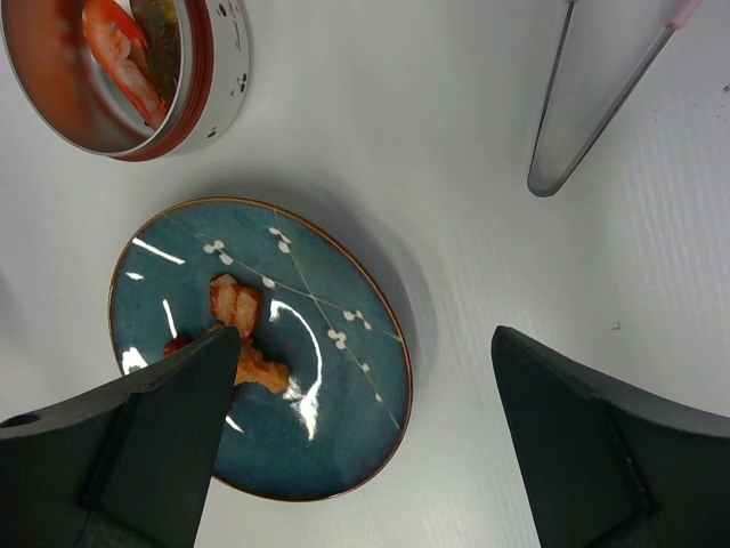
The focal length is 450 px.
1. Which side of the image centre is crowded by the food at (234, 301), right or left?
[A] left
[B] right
A
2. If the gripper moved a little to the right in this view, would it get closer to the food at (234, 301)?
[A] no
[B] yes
A
